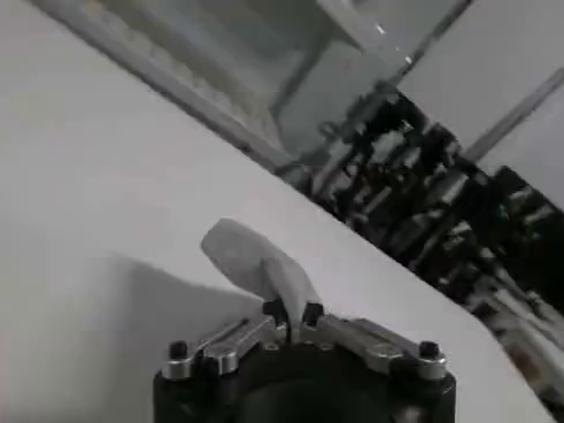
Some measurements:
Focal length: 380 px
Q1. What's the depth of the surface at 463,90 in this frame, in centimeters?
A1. About 172.6 centimeters from the camera.

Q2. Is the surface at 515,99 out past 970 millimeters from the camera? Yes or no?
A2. Yes.

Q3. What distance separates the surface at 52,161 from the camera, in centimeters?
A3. Somewhere near 28.5 centimeters.

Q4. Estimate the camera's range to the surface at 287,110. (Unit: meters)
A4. I'd estimate 1.364 meters.

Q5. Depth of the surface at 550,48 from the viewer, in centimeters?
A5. The camera is 170.8 centimeters from the surface at 550,48.

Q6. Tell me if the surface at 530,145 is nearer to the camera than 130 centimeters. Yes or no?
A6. No.

